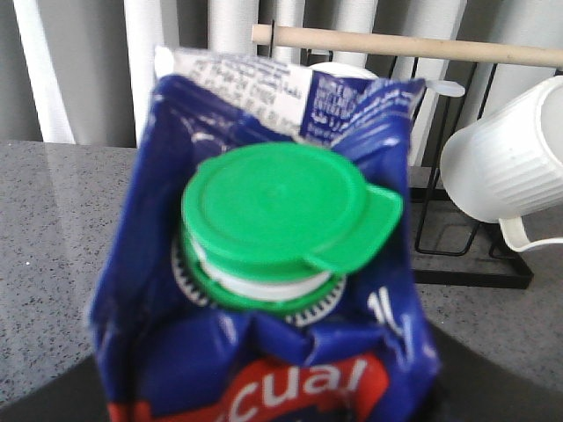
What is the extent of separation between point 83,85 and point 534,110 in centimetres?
42.7

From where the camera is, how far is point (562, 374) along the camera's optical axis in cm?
29.0

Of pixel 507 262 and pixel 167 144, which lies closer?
pixel 167 144

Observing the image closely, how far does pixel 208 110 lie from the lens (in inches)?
3.14

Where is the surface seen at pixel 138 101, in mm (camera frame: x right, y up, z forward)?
(-158, 99, 477)

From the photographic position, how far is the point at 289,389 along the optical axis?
7.0cm

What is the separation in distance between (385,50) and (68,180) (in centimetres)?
33.1

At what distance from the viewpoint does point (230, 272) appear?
0.063 metres

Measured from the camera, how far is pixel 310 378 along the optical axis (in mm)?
69

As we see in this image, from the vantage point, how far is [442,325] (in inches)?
12.50

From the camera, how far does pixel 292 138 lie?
0.085m

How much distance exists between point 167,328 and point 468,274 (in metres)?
0.336

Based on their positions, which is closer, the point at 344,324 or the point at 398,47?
the point at 344,324

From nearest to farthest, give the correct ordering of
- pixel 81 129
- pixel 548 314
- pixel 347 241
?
1. pixel 347 241
2. pixel 548 314
3. pixel 81 129

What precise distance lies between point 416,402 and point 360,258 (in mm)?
23

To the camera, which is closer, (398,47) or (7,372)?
(7,372)

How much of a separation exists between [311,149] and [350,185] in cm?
1.0

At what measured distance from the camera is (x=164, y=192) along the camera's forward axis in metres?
0.071

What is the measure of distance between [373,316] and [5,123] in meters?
0.558

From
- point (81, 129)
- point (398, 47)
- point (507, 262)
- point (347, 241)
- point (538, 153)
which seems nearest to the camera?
point (347, 241)

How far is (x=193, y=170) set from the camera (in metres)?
0.077

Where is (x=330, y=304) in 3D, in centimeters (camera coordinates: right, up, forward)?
(0.8, -1.8, 7.0)

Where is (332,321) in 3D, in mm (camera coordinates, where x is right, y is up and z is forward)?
(8, -20, 68)
